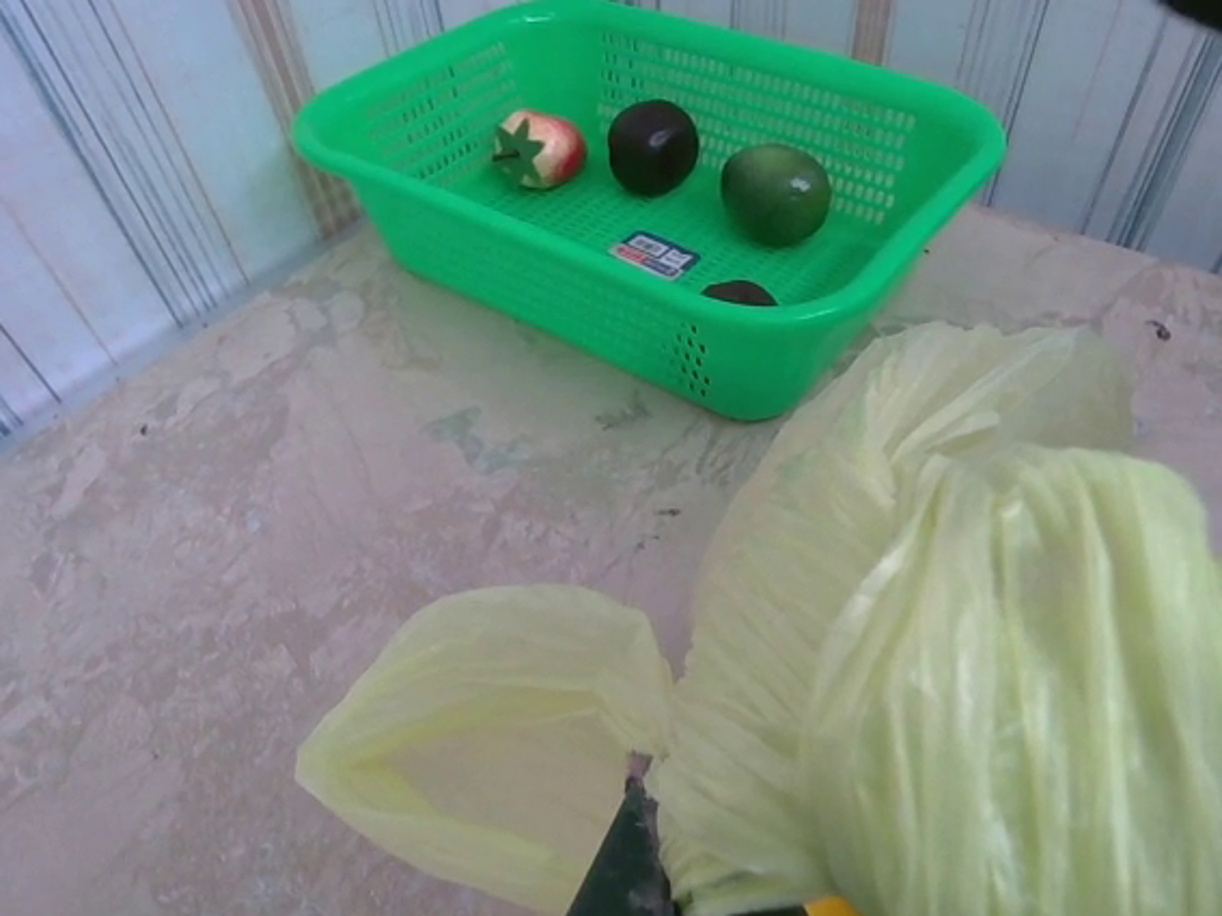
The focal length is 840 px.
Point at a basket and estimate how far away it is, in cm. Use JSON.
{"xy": [906, 145], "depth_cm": 51.5}
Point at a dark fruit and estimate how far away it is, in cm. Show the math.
Pixel: (651, 139)
Opposite edges: (654, 100), (654, 195)
Span in the image = 195 − 100 = 95 px
Physical span ≈ 6.1 cm
Distance from the camera = focal length × physical span / span in the image = 840 × 6.1 / 95 = 53.9 cm
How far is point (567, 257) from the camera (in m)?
0.40
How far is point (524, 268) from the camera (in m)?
0.45
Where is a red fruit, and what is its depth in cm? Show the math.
Pixel: (537, 149)
Opposite edges: (494, 149), (585, 149)
Span in the image = 585 − 494 = 91 px
Physical span ≈ 6.3 cm
Distance from the camera = focal length × physical span / span in the image = 840 × 6.3 / 91 = 58.2 cm
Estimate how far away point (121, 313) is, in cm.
51.8
